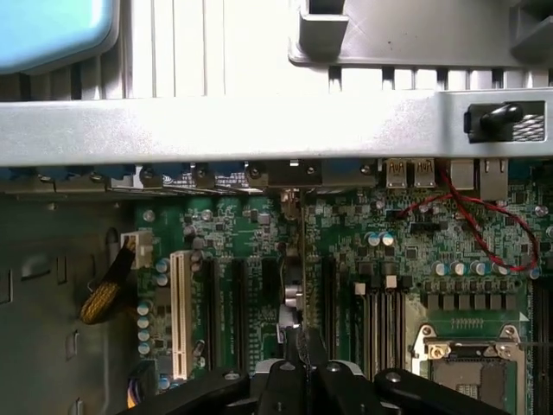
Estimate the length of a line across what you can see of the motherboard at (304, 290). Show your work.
True size ≈ 28.0 cm
Opposite edges: (138, 290), (542, 290)
Size in the image = 542 - 138 = 404 px
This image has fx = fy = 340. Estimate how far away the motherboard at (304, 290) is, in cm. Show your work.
Distance from the camera = focal length * true size / size in the image = 340 * 28.0 / 404 = 23.6 cm
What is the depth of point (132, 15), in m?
0.259
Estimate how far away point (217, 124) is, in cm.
8.6
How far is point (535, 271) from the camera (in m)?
0.225
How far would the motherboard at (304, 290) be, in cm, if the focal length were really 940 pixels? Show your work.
Distance from the camera = focal length * true size / size in the image = 940 * 28.0 / 404 = 65.1 cm
